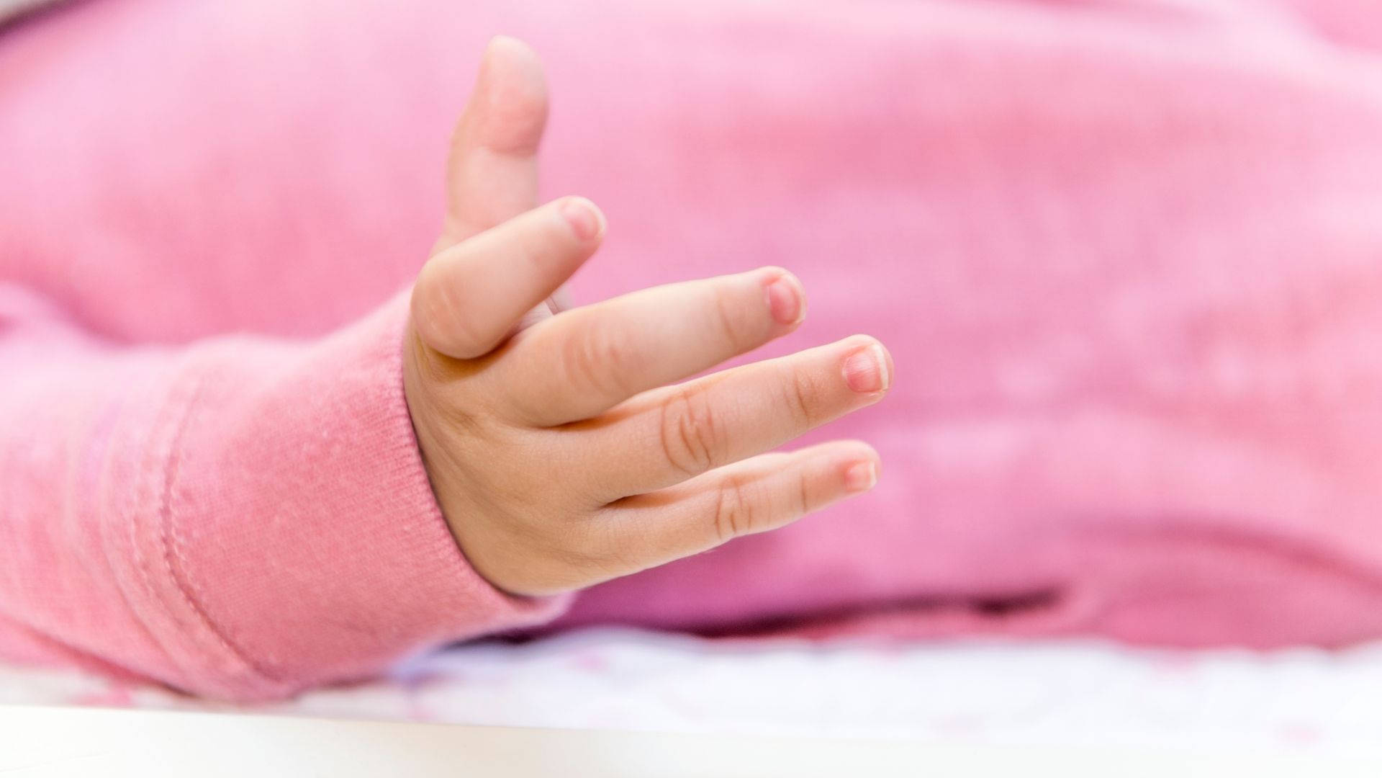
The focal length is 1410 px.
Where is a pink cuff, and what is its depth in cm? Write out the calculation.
Location: (310, 519)
Edge pixels: (247, 341), (363, 673)
Apparent size = sqrt((363 - 247)**2 + (673 - 341)**2) = 352 px
Real size ~ 4.8 cm
Distance from the camera = focal length * real size / apparent size = 1410 * 4.8 / 352 = 19.2 cm
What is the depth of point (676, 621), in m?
0.241
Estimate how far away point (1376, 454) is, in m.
0.229
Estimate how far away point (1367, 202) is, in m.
0.232
